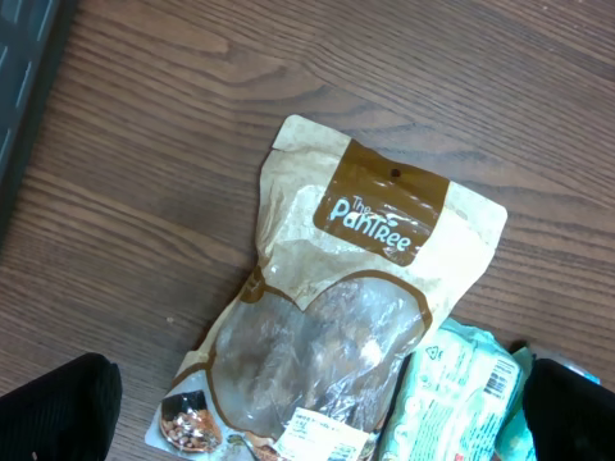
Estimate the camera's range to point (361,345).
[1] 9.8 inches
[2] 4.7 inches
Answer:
[1] 9.8 inches
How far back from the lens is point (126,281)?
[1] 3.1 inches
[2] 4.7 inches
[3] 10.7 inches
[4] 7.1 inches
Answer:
[3] 10.7 inches
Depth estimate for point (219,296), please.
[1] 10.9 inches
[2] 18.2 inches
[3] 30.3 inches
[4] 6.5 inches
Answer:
[1] 10.9 inches
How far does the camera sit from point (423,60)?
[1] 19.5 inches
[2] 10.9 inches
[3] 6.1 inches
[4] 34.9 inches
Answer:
[2] 10.9 inches
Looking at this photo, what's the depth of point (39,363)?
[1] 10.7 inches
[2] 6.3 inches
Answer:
[1] 10.7 inches
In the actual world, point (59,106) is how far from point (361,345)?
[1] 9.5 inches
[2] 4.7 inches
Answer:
[1] 9.5 inches
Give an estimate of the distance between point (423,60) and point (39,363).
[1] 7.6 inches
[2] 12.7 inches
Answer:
[2] 12.7 inches
